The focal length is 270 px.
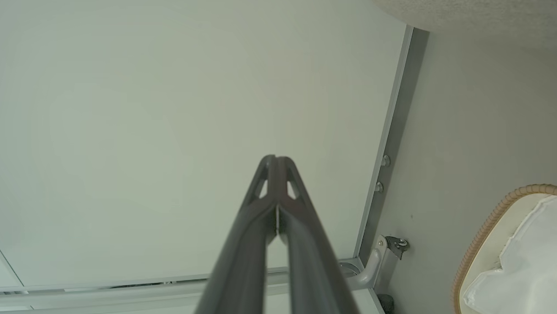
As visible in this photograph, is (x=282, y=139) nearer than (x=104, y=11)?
No

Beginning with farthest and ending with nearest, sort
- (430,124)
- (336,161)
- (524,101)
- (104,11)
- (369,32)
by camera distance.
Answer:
(336,161) → (430,124) → (369,32) → (104,11) → (524,101)

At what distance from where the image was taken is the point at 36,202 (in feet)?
2.39

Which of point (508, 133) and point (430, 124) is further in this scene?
point (430, 124)

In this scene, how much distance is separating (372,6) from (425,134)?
0.35m

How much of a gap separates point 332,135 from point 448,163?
0.28 metres

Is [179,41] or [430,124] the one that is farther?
[430,124]

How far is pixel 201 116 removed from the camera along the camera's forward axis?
2.222ft

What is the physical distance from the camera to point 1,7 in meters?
0.49

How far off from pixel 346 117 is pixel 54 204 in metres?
0.86

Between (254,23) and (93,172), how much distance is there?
57.6 cm

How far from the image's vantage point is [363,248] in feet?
3.46

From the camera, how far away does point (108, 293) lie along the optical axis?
2.829 feet

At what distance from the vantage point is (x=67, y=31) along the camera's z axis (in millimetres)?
533

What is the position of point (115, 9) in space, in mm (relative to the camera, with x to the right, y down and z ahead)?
(-345, -313, 530)

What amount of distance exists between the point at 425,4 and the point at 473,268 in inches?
15.60

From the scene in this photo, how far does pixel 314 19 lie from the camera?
0.60 meters

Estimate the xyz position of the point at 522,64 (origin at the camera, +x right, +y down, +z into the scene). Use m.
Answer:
(0.419, -0.159, 0.453)

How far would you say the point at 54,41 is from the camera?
53.7cm

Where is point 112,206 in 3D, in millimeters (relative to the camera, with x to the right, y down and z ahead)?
(-489, 147, 774)

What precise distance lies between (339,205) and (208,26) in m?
0.65

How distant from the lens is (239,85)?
0.65m

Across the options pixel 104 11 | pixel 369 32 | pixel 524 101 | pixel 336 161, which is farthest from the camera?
pixel 336 161
